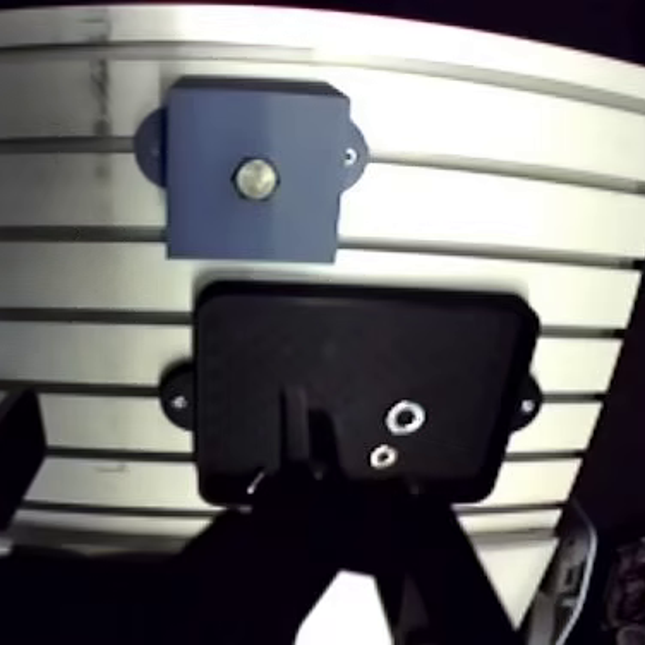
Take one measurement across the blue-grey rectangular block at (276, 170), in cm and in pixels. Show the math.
Actual size ≈ 7.4 cm
Edges: (167, 166), (343, 174)
Size in pixels = sqrt((343 - 167)^2 + (174 - 166)^2) = 176 px
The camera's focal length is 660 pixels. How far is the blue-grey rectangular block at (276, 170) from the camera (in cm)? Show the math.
Depth = focal length * actual size / size in pixels = 660 * 7.4 / 176 = 27.8 cm
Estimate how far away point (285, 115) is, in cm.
25.7
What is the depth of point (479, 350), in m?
0.391
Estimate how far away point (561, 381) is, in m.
0.409
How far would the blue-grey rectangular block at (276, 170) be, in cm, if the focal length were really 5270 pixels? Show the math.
Depth = focal length * actual size / size in pixels = 5270 * 7.4 / 176 = 221.6 cm
